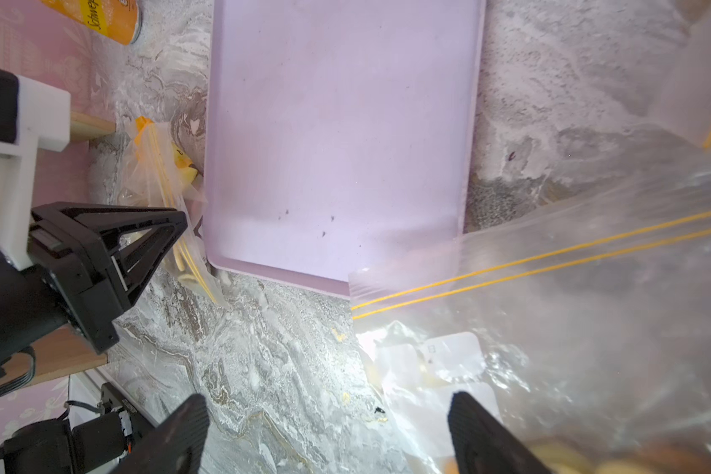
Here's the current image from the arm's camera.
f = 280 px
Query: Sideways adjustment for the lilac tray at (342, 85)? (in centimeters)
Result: 1.2 cm to the right.
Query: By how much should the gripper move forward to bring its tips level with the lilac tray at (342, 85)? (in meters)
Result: 0.197 m.
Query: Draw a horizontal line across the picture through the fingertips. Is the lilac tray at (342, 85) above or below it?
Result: Above.
